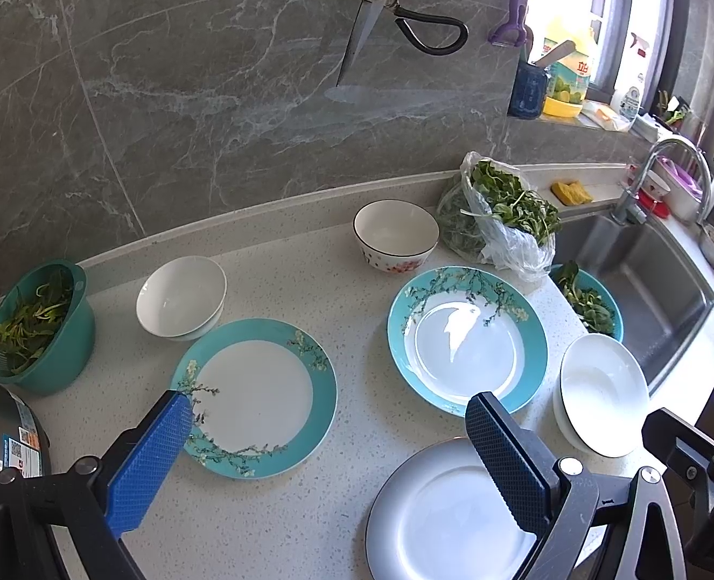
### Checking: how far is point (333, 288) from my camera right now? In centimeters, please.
43.1 cm

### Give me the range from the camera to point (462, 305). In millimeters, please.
423 mm

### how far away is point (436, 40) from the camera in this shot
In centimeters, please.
33.7 cm

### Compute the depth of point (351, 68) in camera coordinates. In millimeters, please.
341 mm

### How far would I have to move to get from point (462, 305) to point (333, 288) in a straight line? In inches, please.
6.7 in

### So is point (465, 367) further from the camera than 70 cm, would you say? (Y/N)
N

